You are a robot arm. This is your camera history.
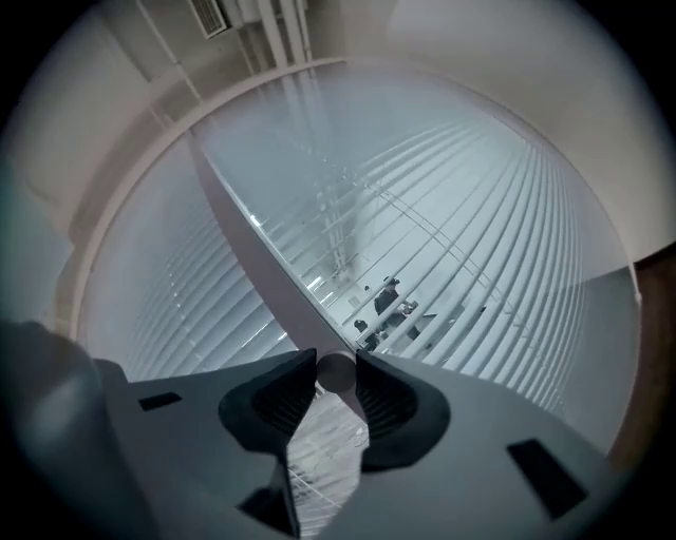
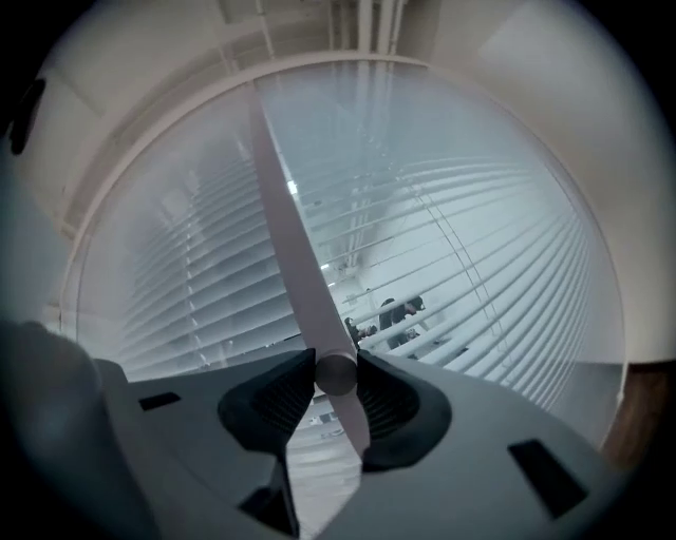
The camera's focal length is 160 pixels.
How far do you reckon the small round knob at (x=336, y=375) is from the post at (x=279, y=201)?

175 millimetres

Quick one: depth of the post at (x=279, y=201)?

161 millimetres

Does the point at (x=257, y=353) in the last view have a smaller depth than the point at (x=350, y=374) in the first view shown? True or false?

false

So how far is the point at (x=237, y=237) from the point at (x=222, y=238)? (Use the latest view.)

26 millimetres

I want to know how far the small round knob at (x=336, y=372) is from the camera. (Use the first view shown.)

107 millimetres

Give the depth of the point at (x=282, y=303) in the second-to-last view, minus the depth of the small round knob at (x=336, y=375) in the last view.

32 millimetres

